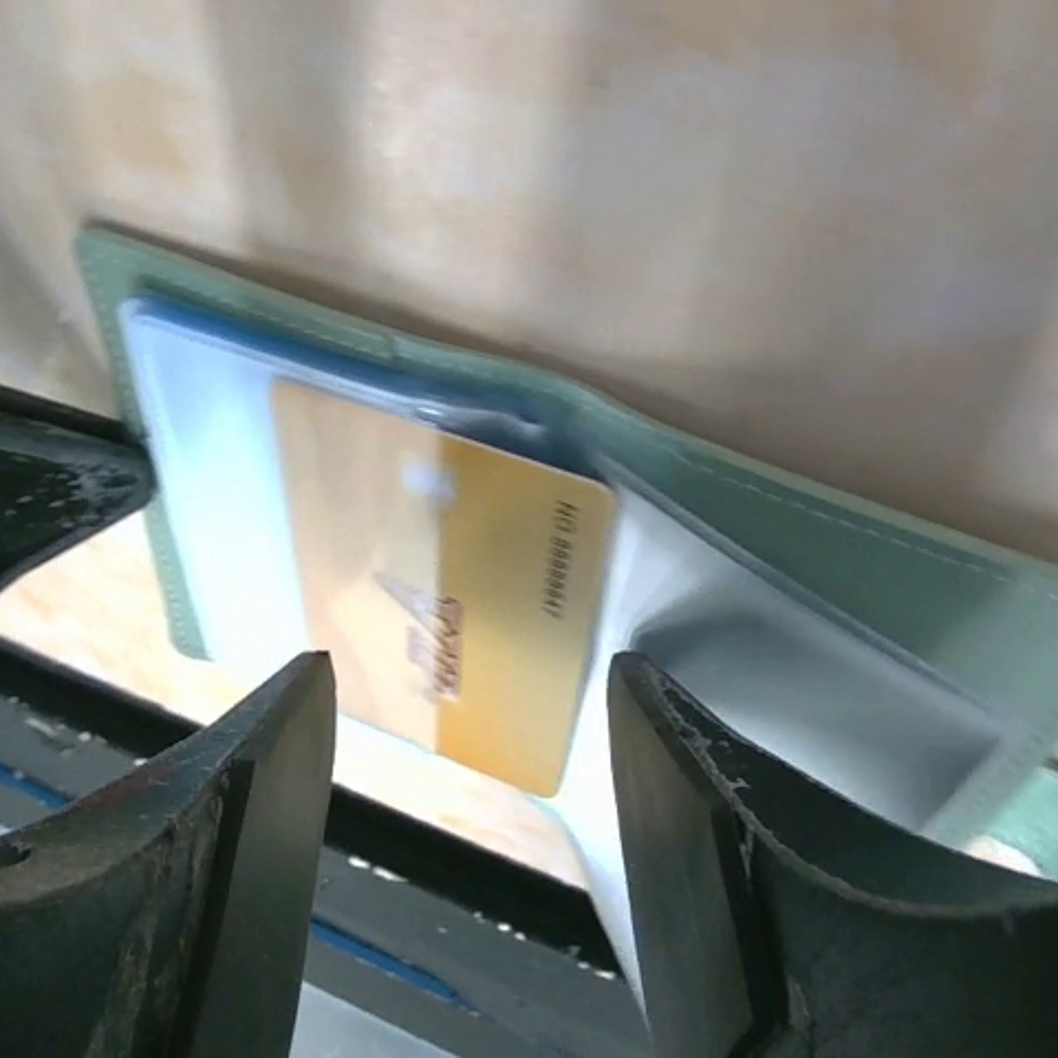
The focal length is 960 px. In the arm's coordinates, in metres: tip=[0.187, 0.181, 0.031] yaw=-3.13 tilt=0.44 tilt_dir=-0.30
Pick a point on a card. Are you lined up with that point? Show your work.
Card: pixel (452, 534)
Where the gripper would land: (500, 619)
Offset right in the image: about -0.008 m
Offset up in the image: about 0.016 m
Image right, in the arm's axes = (cos(yaw), sin(yaw)) = (cos(-3.13), sin(-3.13)) = (-1.000, -0.012)
Image up, in the arm's axes = (-sin(yaw), cos(yaw)) = (0.012, -1.000)
Move = offset right * image right + offset up * image up = -0.008 * (-1.000, -0.012) + 0.016 * (0.012, -1.000) = (0.008, -0.016) m
New position = tip + move = (0.187, 0.181) + (0.008, -0.016) = (0.195, 0.165) m
Length of the move = sqrt(0.008^2 + (-0.016)^2) = 0.018 m
Lined up (within 0.02 m)? 0.018 < 0.02, so yes
